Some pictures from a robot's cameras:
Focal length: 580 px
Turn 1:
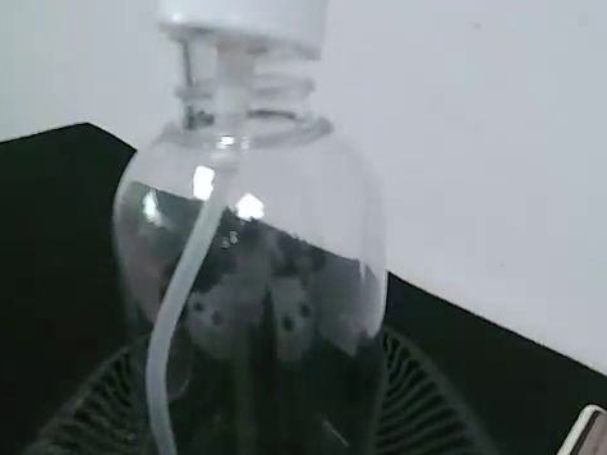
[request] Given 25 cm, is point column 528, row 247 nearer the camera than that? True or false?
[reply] false
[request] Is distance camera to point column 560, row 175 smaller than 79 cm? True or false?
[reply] true
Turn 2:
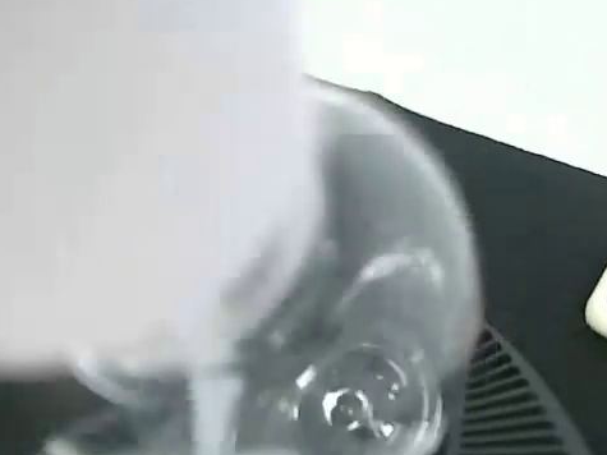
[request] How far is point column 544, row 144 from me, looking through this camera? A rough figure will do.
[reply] 31 cm from the camera.
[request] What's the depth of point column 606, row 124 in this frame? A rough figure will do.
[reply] Its depth is about 29 cm.
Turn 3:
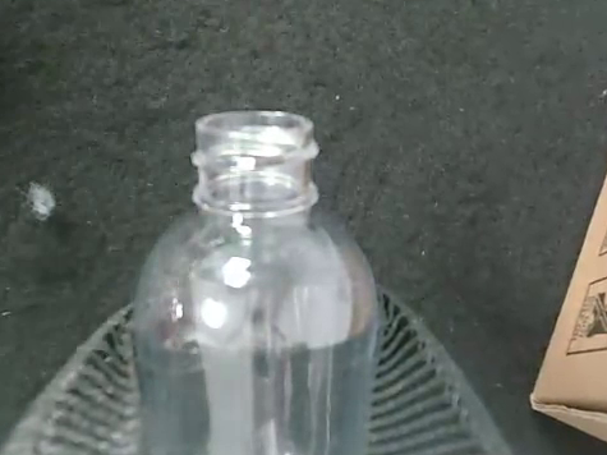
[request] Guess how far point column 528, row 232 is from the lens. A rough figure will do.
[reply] I'd estimate 18 cm.
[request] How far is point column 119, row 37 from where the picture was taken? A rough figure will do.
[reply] Close to 21 cm.
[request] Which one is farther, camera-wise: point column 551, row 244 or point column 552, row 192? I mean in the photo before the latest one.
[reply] That's point column 552, row 192.
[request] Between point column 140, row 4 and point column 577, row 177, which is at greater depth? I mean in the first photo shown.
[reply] Point column 140, row 4.
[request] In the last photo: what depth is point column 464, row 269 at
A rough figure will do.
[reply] The depth is 18 cm.
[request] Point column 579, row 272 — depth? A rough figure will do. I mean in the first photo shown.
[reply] Looks like 33 cm.
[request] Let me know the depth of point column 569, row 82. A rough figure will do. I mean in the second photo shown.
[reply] Roughly 29 cm from the viewpoint.
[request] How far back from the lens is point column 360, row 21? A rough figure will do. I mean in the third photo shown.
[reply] Point column 360, row 21 sits about 21 cm away.
